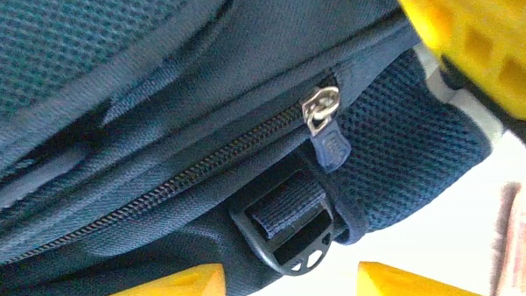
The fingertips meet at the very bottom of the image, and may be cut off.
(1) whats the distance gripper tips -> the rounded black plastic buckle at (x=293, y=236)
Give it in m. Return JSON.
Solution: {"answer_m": 0.028}
